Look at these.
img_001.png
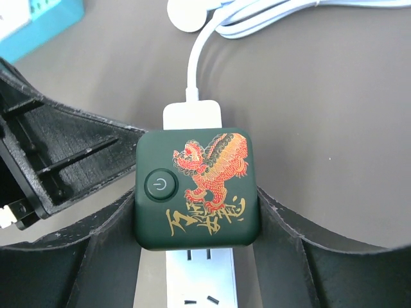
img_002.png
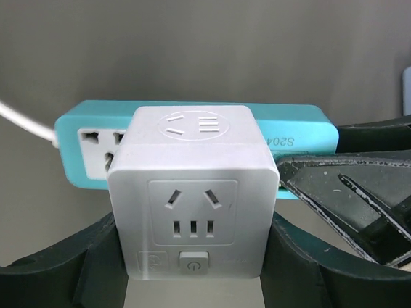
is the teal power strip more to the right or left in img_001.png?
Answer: left
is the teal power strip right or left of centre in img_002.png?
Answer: right
